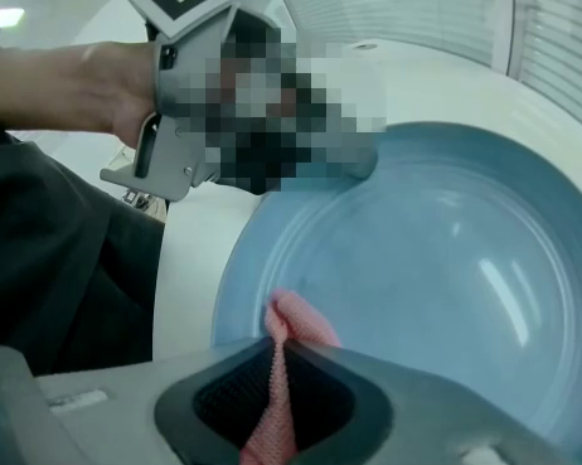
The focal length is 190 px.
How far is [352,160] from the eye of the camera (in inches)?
4.80

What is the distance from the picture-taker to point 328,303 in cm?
11.3

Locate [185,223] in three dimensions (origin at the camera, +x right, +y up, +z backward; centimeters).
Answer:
(-13.2, 1.2, -21.9)

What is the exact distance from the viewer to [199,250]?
0.607 feet

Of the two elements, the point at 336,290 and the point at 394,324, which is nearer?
the point at 394,324

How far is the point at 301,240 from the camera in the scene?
13.4cm

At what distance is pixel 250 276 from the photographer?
120 millimetres

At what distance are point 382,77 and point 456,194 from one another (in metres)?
0.262

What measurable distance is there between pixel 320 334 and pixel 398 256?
0.070m

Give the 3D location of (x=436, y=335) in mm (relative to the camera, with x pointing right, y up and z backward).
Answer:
(81, -55, -82)

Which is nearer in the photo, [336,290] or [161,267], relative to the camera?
[336,290]

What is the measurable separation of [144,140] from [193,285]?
0.426 ft

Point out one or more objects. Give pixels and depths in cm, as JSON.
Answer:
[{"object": "small pink cloth", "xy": [276, 410], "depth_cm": 8.4}, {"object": "plate", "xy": [442, 285], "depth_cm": 9.3}]

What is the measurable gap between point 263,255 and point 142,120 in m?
0.120

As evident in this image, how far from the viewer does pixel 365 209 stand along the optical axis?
134 millimetres

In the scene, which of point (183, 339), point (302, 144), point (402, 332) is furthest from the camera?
point (183, 339)

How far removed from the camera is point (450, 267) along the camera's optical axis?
96 millimetres

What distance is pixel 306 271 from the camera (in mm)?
127
